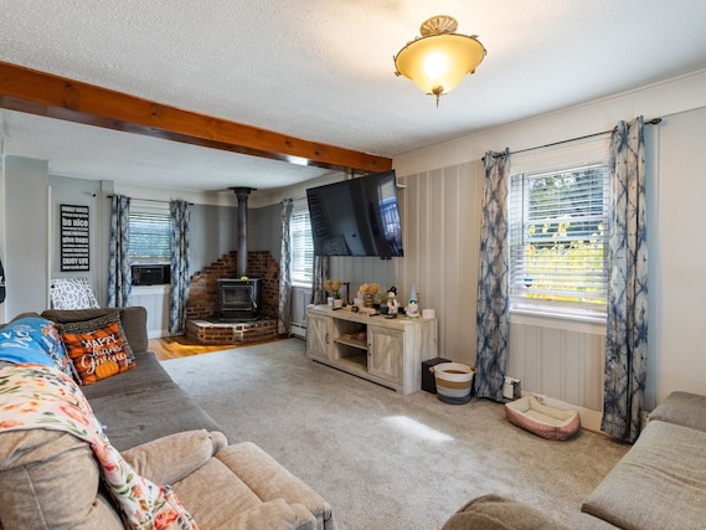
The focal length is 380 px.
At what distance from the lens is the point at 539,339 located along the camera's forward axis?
3095 mm

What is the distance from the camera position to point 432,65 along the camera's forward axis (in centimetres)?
174

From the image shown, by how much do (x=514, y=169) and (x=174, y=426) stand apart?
3069 millimetres

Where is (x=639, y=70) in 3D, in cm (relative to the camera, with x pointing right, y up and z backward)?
(172, 117, -227)

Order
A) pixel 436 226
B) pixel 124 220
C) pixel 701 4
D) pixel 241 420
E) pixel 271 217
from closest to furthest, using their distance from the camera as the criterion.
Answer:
1. pixel 701 4
2. pixel 241 420
3. pixel 436 226
4. pixel 124 220
5. pixel 271 217

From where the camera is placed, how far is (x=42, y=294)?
164 inches

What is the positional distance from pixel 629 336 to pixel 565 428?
75cm

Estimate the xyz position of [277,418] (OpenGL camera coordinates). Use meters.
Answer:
(-0.59, -1.20, -3.02)

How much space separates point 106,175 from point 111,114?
10.3 ft

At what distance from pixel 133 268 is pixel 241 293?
1628 millimetres

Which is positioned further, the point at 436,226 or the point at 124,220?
the point at 124,220

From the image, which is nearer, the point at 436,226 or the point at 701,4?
the point at 701,4

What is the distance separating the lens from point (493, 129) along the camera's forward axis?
337cm

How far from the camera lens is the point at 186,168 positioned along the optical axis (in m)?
4.82

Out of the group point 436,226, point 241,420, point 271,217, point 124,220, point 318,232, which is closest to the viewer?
point 241,420

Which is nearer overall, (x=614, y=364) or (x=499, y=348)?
(x=614, y=364)

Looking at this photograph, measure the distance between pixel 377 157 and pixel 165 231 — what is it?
3888mm

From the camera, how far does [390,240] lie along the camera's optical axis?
3.88 meters

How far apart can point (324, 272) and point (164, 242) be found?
9.34ft

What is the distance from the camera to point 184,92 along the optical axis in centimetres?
264

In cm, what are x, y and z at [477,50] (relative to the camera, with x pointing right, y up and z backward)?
(55, 94, -168)

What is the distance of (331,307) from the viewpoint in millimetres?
4581

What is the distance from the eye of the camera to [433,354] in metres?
3.82
